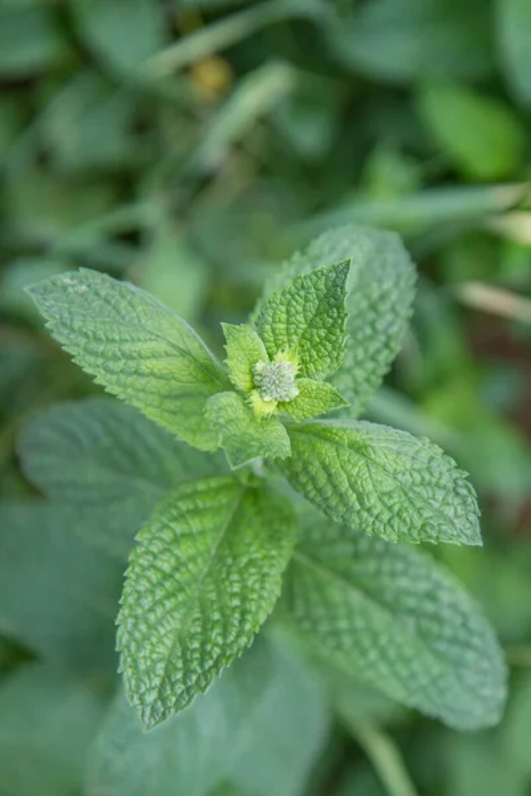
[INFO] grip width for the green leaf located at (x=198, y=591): 27 millimeters.
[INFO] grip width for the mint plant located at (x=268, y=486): 108 millimeters.
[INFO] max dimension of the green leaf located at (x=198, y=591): 46 millimeters.
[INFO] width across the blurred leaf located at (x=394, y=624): 28 millimeters.
